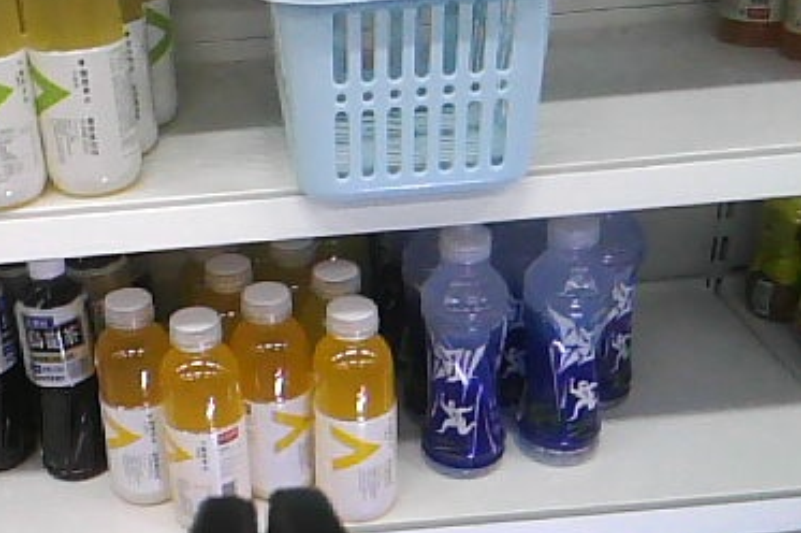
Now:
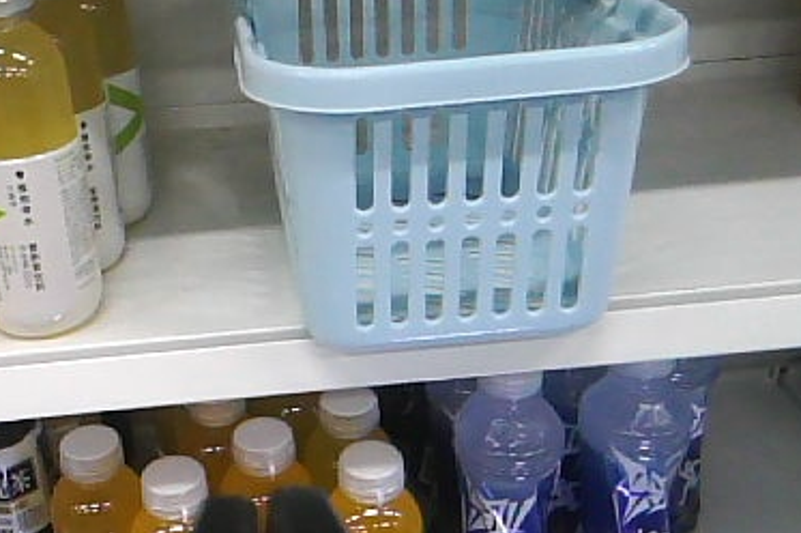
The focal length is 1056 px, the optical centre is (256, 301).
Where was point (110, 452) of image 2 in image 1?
[144, 306]
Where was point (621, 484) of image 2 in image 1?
[556, 339]
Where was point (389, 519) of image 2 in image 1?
[366, 357]
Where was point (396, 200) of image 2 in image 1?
[364, 76]
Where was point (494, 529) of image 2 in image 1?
[453, 375]
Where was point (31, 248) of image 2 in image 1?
[89, 121]
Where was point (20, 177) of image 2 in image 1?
[82, 64]
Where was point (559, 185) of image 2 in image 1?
[486, 66]
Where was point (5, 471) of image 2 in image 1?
[58, 326]
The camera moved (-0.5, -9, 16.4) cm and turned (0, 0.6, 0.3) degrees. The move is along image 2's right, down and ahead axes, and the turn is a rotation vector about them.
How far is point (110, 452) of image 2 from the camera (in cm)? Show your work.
In image 1: (144, 306)
Lens distortion: small
Corrected for the turn = (144, 306) rotated by (0, -0.6, -0.3) degrees = (133, 307)
Disparity in y = 307 - 452 = -145 px
Pixels from centre = 307 - 301 = 6 px
Depth = (focal length * move down - pixels from centre * move ahead) / disparity = (1056 * (-9) - 6 * 16.4) / (-145) = (-9504 - 98.4) / (-145) = -9602.4 / (-145) = 66.2 cm
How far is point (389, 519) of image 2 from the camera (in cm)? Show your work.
In image 1: (366, 357)
Lens distortion: small
Corrected for the turn = (366, 357) rotated by (0, -0.6, -0.3) degrees = (355, 356)
Disparity in y = 356 - 519 = -163 px
Pixels from centre = 356 - 301 = 55 px
Depth = (focal length * move down - pixels from centre * move ahead) / disparity = (1056 * (-9) - 55 * 16.4) / (-163) = (-9504 - 902) / (-163) = -10406 / (-163) = 63.8 cm
